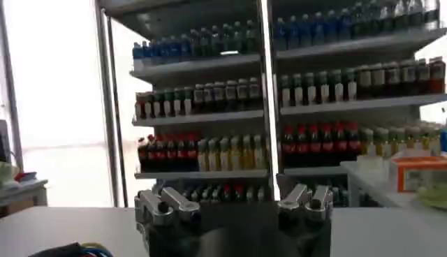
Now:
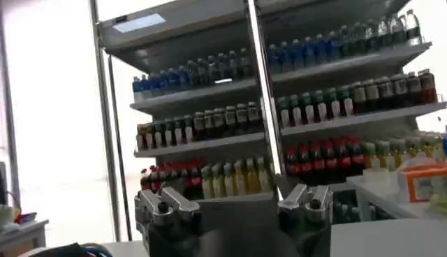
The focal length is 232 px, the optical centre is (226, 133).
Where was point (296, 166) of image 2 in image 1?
[292, 147]
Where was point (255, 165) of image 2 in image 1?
[252, 142]
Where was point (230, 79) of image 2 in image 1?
[236, 52]
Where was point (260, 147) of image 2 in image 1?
[258, 125]
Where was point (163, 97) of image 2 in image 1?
[163, 66]
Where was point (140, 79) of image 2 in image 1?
[140, 45]
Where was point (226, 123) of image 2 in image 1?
[226, 99]
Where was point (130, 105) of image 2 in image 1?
[130, 72]
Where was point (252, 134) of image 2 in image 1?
[251, 111]
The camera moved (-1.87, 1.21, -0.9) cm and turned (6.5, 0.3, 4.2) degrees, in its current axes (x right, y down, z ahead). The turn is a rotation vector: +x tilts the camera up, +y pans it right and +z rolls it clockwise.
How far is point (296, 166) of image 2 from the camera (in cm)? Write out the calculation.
Match in image 1: (292, 147)
Lens distortion: small
Without the rotation = (292, 147) rotated by (-6.5, -0.3, -4.2) degrees = (293, 169)
Shift in x = 293 − 296 = -3 px, too small to triangulate
Depth ≈ 134.9 cm
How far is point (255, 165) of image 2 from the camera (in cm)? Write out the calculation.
Match in image 1: (252, 142)
Lens distortion: small
Without the rotation = (252, 142) rotated by (-6.5, -0.3, -4.2) degrees = (253, 167)
Shift in x = 253 − 255 = -2 px, too small to triangulate
Depth ≈ 142.5 cm
